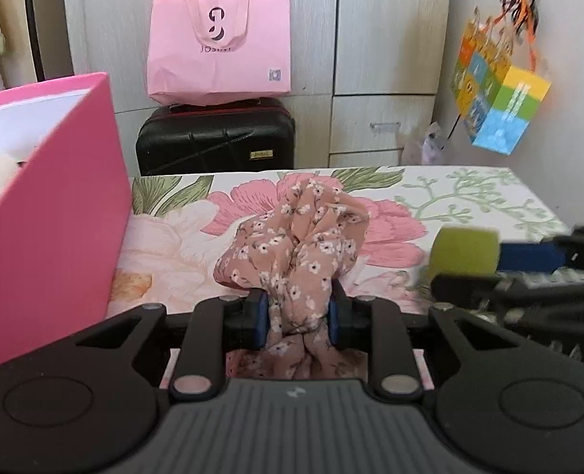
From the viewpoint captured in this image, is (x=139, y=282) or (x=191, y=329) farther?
(x=139, y=282)

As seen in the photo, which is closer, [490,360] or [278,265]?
[490,360]

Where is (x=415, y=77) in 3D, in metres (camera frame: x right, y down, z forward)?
(0.370, -0.465, 0.930)

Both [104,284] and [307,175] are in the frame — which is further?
[307,175]

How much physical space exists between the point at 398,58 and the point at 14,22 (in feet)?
3.773

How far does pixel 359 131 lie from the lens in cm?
101.8

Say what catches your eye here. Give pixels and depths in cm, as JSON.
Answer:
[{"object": "pink floral cloth", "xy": [300, 239], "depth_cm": 14.0}, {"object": "pink box", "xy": [34, 249], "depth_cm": 11.2}, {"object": "sponge", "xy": [463, 251], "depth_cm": 17.6}, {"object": "colourful gift bag", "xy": [499, 97], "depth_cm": 55.4}, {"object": "flowered table", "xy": [480, 196], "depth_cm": 30.2}]

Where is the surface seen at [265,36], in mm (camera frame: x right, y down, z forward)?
(-57, -427, 672)

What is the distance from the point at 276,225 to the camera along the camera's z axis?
0.147 meters

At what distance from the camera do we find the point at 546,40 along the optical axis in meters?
0.493

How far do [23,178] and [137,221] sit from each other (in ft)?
0.504

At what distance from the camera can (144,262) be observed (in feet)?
0.740

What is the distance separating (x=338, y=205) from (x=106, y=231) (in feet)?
0.483

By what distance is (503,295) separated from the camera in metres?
0.124

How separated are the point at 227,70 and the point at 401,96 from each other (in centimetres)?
54.7

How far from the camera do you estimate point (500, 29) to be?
1.796 feet

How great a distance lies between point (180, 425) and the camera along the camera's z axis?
0.051m

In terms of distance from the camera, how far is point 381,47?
0.851 meters
